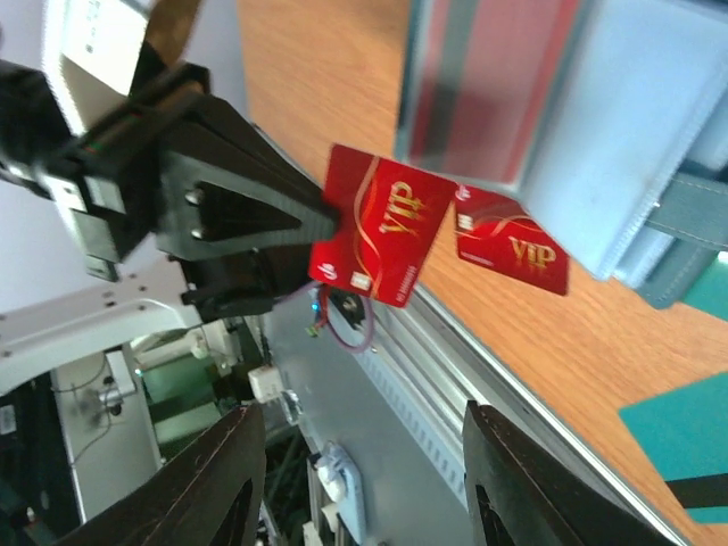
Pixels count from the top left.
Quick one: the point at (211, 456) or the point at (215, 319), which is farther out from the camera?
The point at (215, 319) is the farther one.
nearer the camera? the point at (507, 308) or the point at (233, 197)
The point at (233, 197) is closest.
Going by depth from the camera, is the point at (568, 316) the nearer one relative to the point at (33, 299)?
yes
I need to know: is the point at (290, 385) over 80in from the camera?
no
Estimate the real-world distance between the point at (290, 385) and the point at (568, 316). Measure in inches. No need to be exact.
Looks like 28in.
